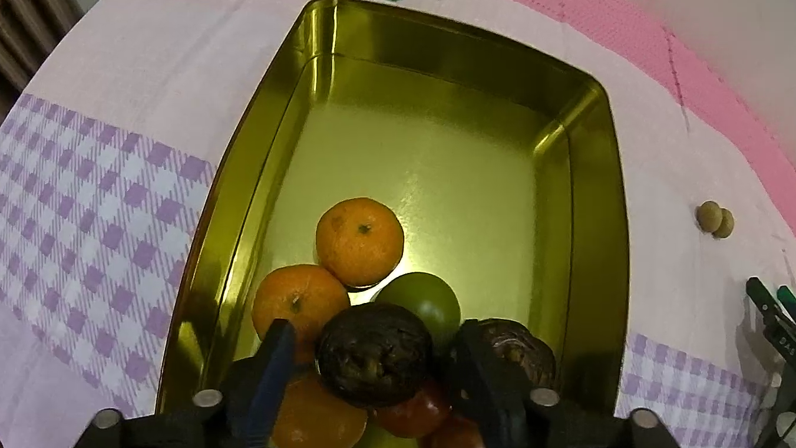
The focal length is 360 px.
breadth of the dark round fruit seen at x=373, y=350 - 38 millimetres.
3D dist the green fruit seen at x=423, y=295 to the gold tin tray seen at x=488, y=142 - 109 millimetres.
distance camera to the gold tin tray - 200 millimetres.
